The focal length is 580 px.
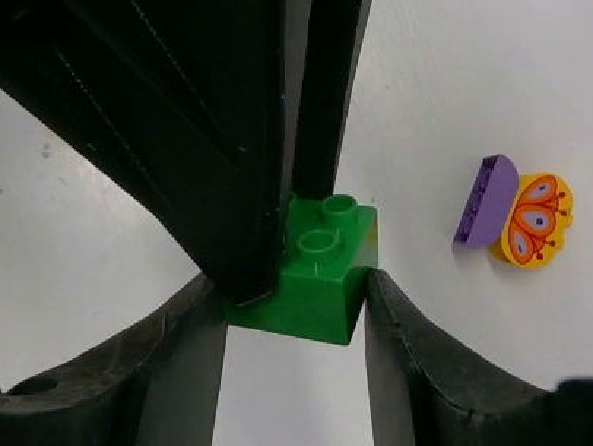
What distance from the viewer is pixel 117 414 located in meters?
0.069

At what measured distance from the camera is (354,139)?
0.392 m

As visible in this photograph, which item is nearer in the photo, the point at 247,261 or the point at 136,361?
the point at 136,361

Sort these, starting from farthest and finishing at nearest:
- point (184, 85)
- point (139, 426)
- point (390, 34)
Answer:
point (390, 34), point (184, 85), point (139, 426)

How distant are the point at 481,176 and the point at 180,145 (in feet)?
1.032

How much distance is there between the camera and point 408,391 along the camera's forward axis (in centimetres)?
7.3

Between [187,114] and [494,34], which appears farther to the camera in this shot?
[494,34]

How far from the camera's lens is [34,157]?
391 mm

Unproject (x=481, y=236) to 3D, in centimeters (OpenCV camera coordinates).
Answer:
(11.8, 0.8, 36.3)

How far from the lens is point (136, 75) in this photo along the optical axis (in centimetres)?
10.2

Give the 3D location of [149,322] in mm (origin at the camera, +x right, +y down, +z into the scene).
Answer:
(-27, 18, 107)

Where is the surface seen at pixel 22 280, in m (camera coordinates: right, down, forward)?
(-0.185, 0.038, 0.393)

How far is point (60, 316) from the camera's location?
0.394m

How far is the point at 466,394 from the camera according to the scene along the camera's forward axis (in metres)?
0.070

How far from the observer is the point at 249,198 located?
11.4cm

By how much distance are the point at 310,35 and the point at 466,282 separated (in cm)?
29.9

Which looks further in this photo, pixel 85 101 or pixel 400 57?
pixel 400 57

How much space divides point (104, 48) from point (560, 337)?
38.2 cm

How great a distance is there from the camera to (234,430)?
39.7 cm

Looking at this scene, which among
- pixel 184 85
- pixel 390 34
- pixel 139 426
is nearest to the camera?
pixel 139 426

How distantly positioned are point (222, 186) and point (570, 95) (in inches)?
14.02

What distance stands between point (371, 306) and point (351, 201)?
0.115ft

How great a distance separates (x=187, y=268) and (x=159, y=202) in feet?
0.914
